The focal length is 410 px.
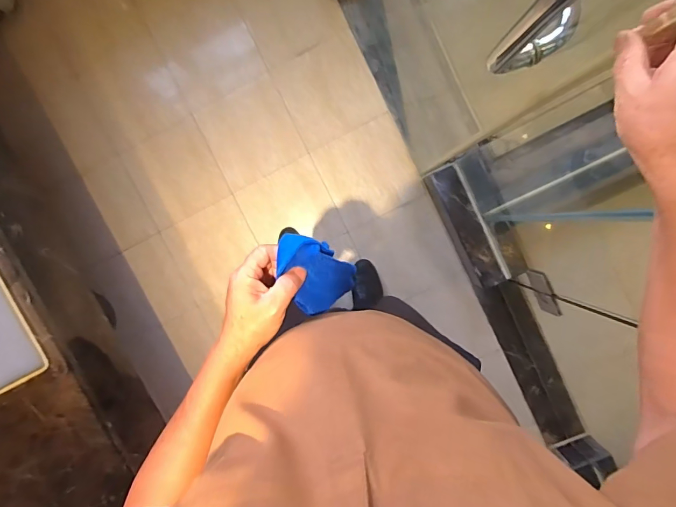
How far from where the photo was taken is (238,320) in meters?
0.45

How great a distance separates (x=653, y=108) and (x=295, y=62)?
4.020 ft

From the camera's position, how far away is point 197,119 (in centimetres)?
138.5

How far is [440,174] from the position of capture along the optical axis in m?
1.28

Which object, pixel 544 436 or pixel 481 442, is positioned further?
pixel 544 436

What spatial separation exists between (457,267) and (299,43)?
89.9 centimetres

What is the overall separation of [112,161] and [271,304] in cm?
121.4

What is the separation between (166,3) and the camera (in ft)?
4.51

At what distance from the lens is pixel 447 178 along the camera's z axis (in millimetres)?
1277

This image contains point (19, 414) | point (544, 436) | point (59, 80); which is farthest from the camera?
point (544, 436)

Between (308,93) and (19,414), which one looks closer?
(19,414)

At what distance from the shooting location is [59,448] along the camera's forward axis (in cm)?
78.5

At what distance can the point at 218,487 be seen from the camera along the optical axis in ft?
0.89

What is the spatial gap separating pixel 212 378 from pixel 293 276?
14.5 cm

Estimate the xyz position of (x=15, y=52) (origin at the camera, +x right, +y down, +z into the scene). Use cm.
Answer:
(-103.1, -64.0, 128.9)

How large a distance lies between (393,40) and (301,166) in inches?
19.40

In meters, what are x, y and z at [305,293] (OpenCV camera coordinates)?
(-0.041, 0.049, 0.501)

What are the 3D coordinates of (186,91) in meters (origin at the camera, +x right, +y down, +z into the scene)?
(-0.514, -0.545, 1.393)

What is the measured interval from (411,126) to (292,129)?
38.9 cm

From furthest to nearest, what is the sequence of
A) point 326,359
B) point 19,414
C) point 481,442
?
point 19,414
point 326,359
point 481,442

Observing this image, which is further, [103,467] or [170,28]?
[170,28]

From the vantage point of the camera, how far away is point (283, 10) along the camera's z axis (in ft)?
4.50

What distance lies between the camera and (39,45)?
1312 millimetres
